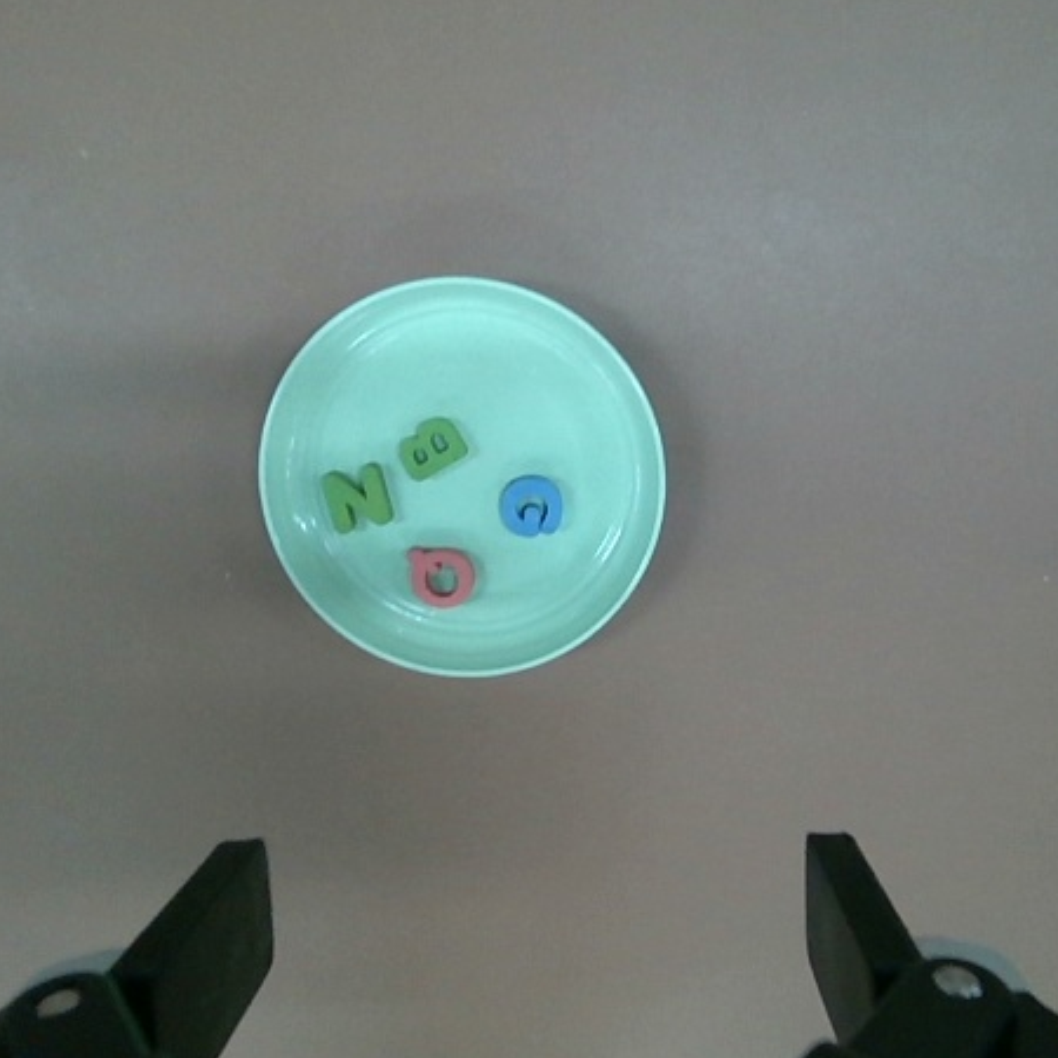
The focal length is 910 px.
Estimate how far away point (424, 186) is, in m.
0.436
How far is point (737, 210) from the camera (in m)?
0.437
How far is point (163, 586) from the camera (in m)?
0.483
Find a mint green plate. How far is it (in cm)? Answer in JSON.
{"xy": [480, 353], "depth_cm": 44.9}
